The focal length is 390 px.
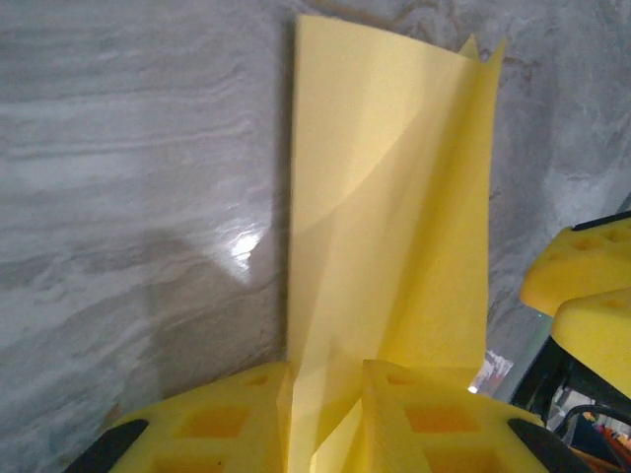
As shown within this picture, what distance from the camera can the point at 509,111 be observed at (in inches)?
5.93

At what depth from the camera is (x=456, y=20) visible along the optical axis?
0.110 m

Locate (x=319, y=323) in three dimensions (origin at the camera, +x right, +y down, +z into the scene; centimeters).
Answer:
(0.0, 2.2, 9.8)

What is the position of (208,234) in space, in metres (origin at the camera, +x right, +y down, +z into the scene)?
(-0.021, -0.001, 0.073)

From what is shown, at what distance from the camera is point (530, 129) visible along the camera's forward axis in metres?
0.172

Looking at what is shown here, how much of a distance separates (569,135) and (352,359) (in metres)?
0.190

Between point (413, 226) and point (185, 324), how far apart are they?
0.071m

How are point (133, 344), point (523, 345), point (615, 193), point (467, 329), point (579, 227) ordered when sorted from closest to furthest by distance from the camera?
1. point (133, 344)
2. point (467, 329)
3. point (579, 227)
4. point (523, 345)
5. point (615, 193)

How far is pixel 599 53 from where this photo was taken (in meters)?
0.214

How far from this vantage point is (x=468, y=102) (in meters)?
0.121

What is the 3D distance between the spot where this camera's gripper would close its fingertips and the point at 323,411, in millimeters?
19

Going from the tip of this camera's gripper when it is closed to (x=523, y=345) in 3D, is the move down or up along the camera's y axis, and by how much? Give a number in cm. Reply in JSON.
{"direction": "down", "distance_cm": 4.0}

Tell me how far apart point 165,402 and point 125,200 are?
37 mm

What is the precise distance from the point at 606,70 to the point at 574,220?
0.323ft

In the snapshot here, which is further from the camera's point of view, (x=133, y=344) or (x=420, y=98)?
(x=420, y=98)

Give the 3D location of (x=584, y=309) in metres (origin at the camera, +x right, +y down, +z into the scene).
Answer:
(0.084, 0.023, 0.121)

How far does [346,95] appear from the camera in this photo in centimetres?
8.4

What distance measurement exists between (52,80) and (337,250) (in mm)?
65

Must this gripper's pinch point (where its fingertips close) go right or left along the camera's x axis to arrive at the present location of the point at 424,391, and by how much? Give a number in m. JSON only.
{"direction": "right", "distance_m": 0.018}

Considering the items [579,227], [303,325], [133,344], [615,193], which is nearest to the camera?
[133,344]

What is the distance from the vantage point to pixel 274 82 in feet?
0.242

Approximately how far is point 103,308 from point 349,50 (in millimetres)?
68

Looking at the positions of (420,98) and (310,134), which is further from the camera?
(420,98)

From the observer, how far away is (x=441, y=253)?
0.123 m

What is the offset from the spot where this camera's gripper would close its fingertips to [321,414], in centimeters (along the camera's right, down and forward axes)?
(-0.1, 1.4, 1.3)

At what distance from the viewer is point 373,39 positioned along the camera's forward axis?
0.085m

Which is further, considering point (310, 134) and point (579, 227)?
point (579, 227)
